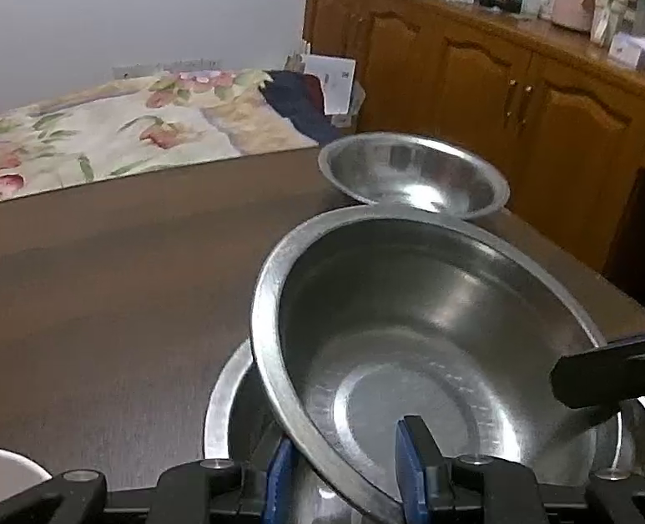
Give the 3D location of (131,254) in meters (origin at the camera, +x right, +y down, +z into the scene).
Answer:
(-0.119, -0.005, 0.378)

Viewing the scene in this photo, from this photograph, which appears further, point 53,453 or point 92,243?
point 92,243

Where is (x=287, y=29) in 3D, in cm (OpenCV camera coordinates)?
(-14.7, -93.4, 238.6)

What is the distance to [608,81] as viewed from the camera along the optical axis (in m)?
1.28

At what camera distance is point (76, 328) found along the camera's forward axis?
0.31 m

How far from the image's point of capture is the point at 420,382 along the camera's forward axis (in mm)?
217

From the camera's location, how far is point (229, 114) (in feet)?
4.46

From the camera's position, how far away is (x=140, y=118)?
4.278 ft

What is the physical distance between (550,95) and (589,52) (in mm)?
150

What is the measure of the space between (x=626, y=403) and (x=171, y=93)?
4.562 ft

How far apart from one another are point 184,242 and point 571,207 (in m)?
1.28

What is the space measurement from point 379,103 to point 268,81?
658 mm

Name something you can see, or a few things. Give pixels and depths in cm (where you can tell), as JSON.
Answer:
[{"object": "larger steel bowl", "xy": [640, 455]}, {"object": "wide steel bowl", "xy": [415, 330], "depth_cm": 22.8}]

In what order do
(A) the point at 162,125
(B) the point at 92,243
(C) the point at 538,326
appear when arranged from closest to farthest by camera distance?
(C) the point at 538,326 < (B) the point at 92,243 < (A) the point at 162,125

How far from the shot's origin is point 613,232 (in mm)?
1355

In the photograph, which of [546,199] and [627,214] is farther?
[546,199]

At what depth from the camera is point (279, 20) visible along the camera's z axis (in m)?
2.35

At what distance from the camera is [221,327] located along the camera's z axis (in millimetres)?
327
